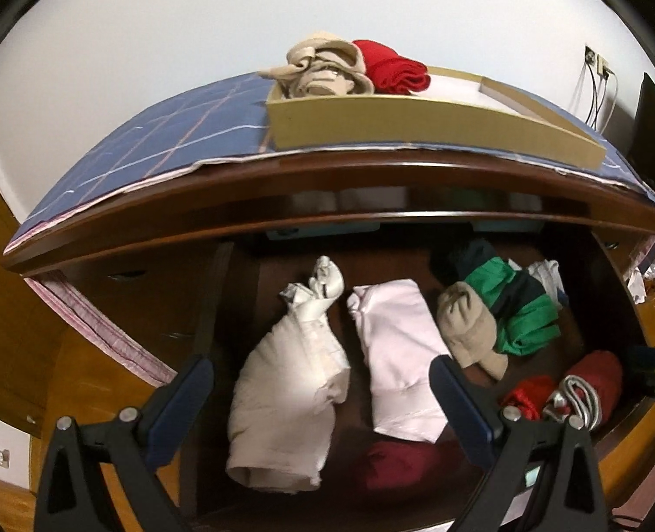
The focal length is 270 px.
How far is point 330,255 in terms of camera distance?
298 millimetres

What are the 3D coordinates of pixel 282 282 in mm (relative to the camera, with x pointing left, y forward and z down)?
(48, 277, 17)

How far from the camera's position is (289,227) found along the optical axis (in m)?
0.180

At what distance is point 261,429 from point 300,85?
0.858 ft

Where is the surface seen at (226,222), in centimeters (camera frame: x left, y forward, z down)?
(6.9, 17.3, -3.0)

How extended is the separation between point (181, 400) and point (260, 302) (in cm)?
18.9

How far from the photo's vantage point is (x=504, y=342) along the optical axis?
0.186m

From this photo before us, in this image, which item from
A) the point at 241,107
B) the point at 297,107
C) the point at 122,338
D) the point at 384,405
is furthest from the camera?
the point at 122,338

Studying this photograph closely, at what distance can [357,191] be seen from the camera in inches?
6.18

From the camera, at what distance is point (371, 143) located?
0.147m

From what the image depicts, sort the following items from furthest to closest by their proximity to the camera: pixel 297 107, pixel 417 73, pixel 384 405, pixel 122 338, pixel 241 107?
pixel 122 338 > pixel 241 107 > pixel 417 73 > pixel 384 405 > pixel 297 107

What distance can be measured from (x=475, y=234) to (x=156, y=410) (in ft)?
1.184

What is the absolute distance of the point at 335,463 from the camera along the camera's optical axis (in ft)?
0.522

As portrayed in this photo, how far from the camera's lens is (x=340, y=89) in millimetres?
187

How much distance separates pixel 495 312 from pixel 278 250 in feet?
0.783

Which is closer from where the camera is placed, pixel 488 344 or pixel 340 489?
pixel 340 489

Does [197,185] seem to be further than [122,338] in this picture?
No

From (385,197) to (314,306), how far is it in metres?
0.098

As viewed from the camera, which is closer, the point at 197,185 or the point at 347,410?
the point at 197,185

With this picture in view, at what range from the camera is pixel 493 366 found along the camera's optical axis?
0.189m

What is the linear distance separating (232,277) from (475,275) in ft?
0.710

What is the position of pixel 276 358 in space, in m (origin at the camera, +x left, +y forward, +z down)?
(0.034, 0.170, 0.062)

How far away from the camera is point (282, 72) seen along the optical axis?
18.4 centimetres
